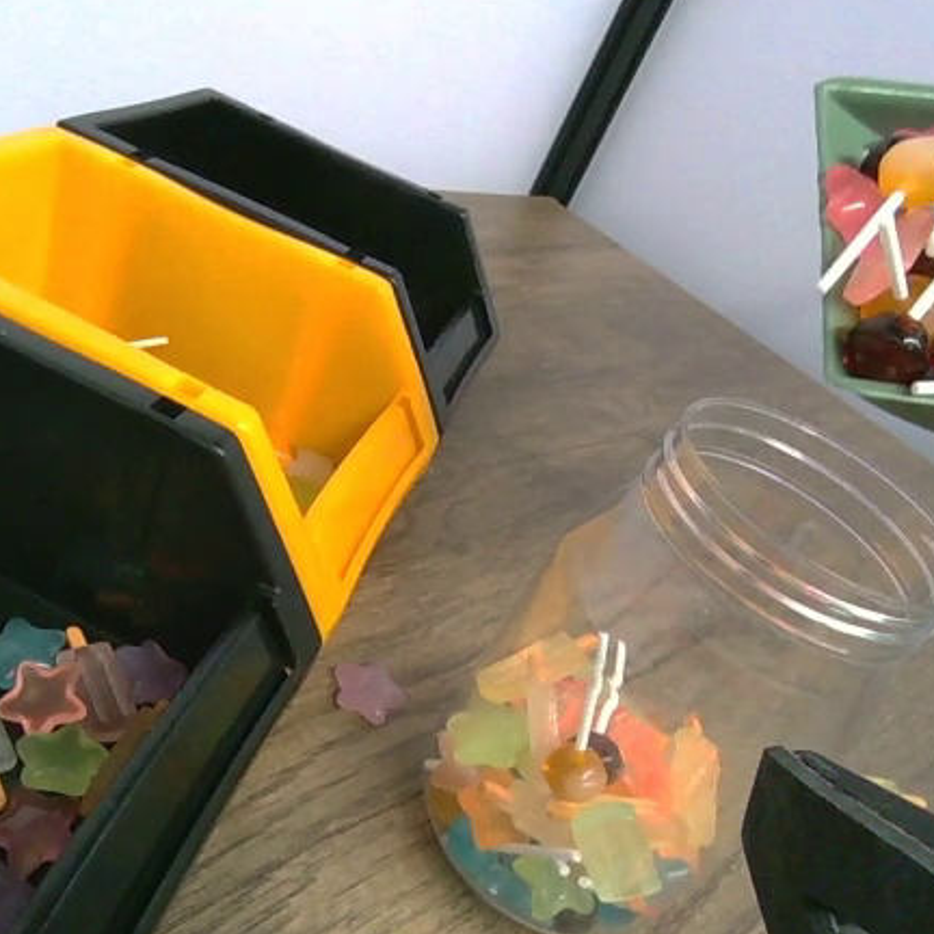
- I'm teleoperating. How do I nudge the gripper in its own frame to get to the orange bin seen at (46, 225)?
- left by 115 millimeters, then up by 31 millimeters, then forward by 258 millimeters
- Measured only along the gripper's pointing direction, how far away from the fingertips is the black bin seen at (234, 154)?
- about 368 millimeters
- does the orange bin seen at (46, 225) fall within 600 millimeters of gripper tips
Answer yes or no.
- yes
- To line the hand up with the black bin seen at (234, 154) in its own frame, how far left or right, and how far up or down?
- left by 57 millimeters, then up by 51 millimeters
